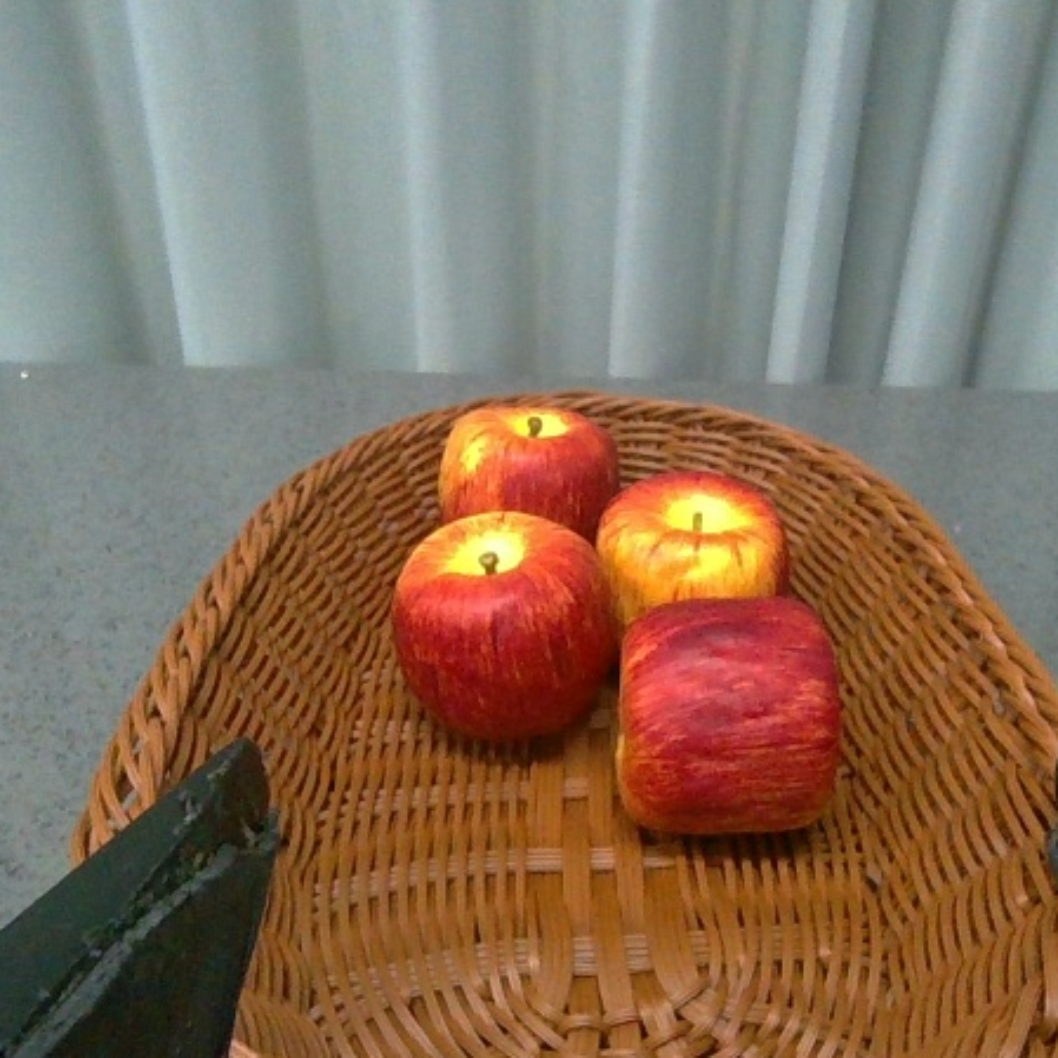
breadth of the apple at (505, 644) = 65 mm.
